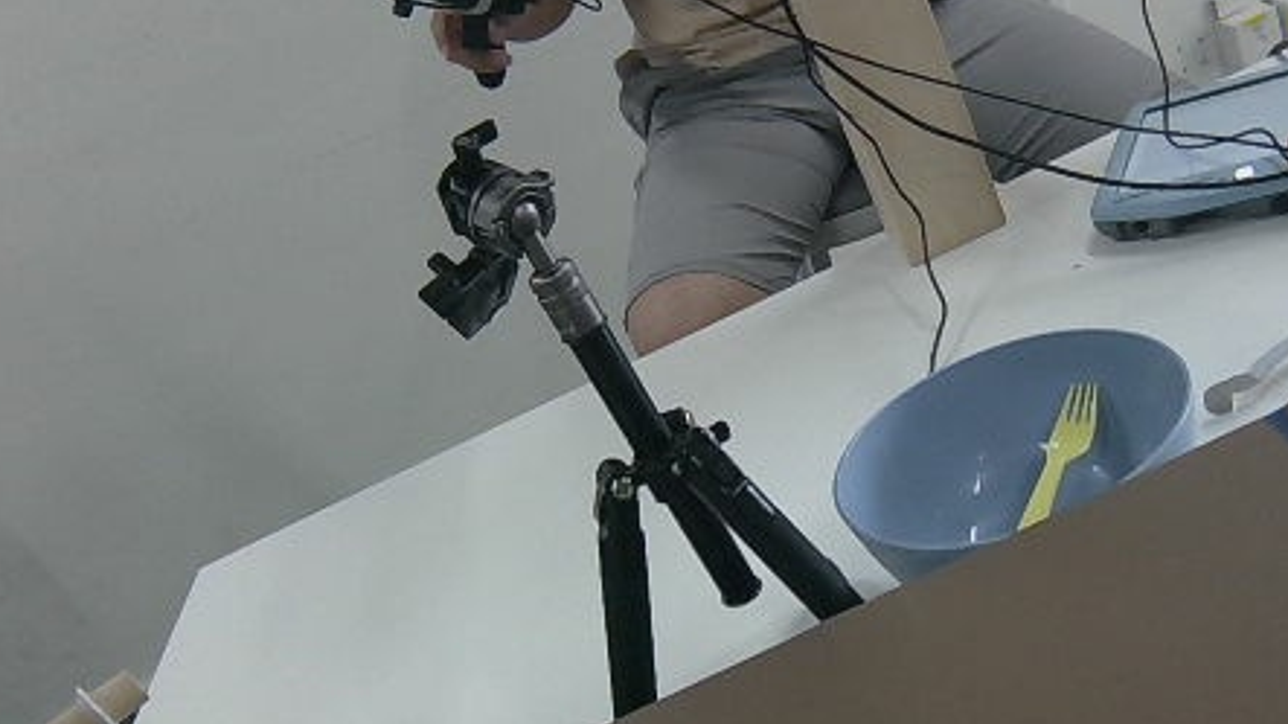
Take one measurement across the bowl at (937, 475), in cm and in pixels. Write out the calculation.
Actual span: about 19.4 cm
Edges: (842, 511), (1182, 361)
Span in pixels = sqrt((1182 - 842)^2 + (511 - 361)^2) = 372 px
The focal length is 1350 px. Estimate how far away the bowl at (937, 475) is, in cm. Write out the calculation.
Depth = focal length * actual span / span in pixels = 1350 * 19.4 / 372 = 70.4 cm
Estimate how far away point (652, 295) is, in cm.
129.8
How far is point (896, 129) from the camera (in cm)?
111.2
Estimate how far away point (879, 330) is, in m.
1.092
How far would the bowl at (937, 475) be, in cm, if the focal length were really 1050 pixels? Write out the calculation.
Depth = focal length * actual span / span in pixels = 1050 * 19.4 / 372 = 54.8 cm
